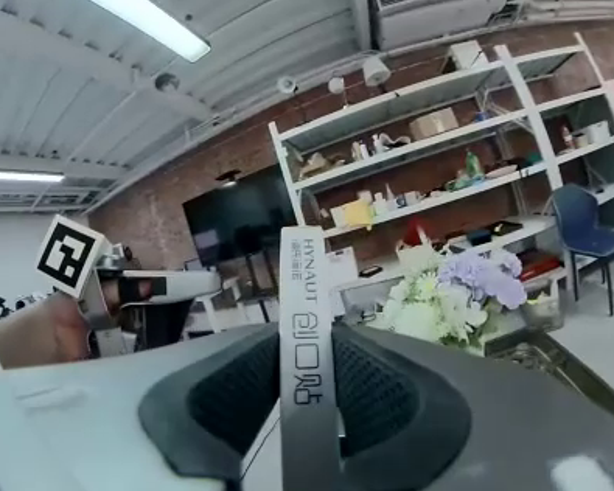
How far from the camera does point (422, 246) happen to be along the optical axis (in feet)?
5.00

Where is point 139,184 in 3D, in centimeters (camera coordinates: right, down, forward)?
(-259.7, -87.0, 307.6)

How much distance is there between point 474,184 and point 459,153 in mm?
673

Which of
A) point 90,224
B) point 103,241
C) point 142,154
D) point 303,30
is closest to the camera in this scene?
point 103,241

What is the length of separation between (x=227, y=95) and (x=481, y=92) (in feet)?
8.90

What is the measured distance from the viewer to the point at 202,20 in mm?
1227

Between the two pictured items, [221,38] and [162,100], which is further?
[162,100]

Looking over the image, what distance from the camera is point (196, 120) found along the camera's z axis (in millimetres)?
2597

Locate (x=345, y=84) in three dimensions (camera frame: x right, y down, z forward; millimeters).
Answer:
(410, -1659, 2064)

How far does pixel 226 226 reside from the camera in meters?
2.16

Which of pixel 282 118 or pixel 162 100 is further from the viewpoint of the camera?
pixel 282 118

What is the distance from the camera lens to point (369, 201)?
1.80m

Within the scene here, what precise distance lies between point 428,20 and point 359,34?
65.5cm

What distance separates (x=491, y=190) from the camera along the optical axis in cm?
181.9

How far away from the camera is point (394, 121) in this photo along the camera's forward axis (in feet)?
6.47

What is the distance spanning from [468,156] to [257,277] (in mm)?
2424

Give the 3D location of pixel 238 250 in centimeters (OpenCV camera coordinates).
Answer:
(-64.8, 6.0, 219.1)

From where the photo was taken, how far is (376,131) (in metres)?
2.04

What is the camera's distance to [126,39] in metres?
1.10

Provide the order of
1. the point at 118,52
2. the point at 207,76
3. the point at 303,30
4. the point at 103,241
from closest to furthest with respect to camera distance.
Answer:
1. the point at 103,241
2. the point at 118,52
3. the point at 303,30
4. the point at 207,76

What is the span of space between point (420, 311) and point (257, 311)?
2693 millimetres

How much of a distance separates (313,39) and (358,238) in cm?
207.6

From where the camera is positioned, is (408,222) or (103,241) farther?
(408,222)
